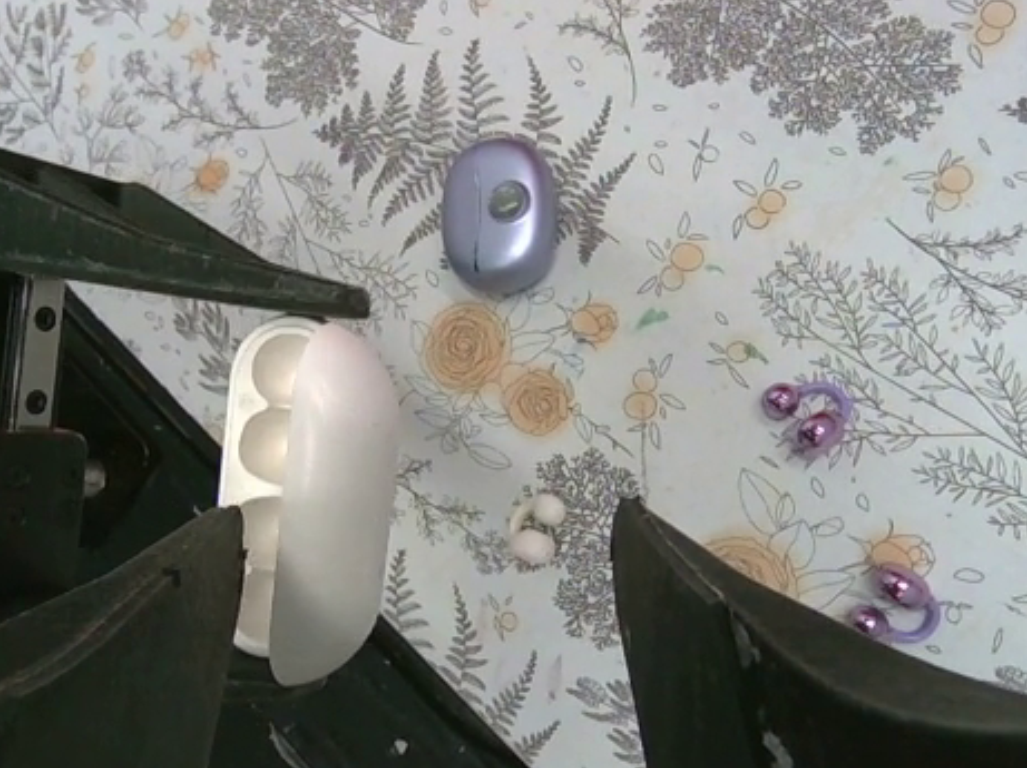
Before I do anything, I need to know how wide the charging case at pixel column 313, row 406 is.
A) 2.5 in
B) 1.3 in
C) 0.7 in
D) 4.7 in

B)

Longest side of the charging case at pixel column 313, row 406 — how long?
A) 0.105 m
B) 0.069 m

B)

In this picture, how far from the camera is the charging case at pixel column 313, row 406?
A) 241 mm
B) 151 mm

B)

